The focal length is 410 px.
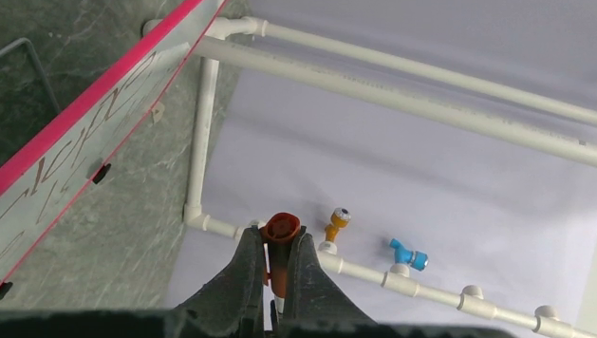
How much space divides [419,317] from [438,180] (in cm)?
30.3

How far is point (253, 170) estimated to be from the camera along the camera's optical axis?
937mm

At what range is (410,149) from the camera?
938mm

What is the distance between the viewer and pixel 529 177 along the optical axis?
3.010 ft

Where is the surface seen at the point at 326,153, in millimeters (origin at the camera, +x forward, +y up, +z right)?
(942, 35, 65)

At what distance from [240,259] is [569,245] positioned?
102.0cm

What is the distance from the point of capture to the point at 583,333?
731 millimetres

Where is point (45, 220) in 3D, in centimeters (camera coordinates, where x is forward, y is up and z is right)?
(31.1, -4.0, -19.4)

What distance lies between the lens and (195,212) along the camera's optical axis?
805mm

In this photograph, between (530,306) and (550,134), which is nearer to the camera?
(550,134)

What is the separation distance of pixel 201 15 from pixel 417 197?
722mm

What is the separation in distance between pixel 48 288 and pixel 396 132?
0.738 meters

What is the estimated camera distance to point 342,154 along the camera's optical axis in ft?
3.085

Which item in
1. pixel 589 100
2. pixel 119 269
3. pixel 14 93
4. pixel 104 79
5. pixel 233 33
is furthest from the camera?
pixel 589 100

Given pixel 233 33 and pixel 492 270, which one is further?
pixel 492 270

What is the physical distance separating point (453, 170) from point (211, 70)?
0.572 m

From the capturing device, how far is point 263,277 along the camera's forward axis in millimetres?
95

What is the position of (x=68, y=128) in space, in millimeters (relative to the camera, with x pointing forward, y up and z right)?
(166, 16, -93)

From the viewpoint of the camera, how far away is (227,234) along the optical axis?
80.8cm

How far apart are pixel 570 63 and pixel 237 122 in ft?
2.222

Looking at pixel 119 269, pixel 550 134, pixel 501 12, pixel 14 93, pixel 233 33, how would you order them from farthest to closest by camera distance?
pixel 233 33, pixel 501 12, pixel 119 269, pixel 550 134, pixel 14 93

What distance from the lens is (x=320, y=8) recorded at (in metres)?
0.814

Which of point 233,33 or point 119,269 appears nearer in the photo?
point 119,269
